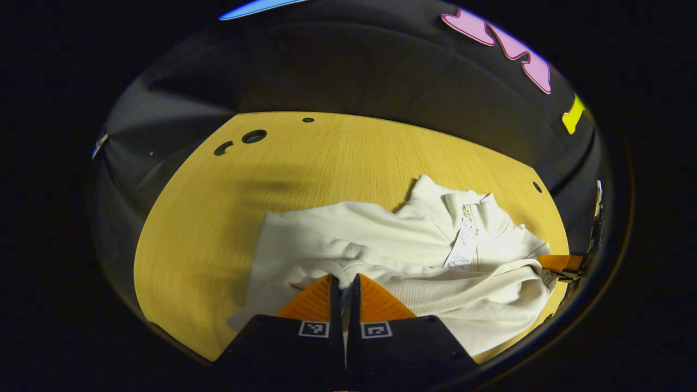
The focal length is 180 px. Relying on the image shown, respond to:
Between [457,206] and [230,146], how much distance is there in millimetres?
412

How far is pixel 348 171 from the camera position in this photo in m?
0.27

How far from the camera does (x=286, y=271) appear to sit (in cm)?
14.3

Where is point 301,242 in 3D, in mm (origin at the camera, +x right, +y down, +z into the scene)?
(-47, 49, 171)

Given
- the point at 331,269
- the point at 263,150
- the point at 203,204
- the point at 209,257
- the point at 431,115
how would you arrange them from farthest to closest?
1. the point at 431,115
2. the point at 263,150
3. the point at 203,204
4. the point at 209,257
5. the point at 331,269

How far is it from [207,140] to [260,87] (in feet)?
0.59

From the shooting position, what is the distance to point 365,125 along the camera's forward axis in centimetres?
35.1

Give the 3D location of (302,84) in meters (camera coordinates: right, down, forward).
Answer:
(-0.094, -0.274, 0.279)

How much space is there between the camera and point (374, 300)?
0.302ft

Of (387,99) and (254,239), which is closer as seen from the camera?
(254,239)

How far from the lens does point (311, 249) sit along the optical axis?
0.545ft

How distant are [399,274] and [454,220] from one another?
118 millimetres

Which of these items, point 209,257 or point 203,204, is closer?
point 209,257

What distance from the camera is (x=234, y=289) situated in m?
0.14

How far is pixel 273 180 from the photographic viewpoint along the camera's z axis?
0.24 metres

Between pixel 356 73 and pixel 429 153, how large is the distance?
9.21 inches

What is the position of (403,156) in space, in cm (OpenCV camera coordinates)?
(10.3, -9.3, 30.3)

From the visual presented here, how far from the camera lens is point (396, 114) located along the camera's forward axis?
13.45 inches

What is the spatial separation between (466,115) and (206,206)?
1.758 feet

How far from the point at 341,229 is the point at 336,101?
31.8 centimetres

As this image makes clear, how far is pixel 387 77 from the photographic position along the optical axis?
24.1cm

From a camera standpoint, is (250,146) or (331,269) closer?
(331,269)

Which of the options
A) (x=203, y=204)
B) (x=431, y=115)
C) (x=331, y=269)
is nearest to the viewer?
(x=331, y=269)
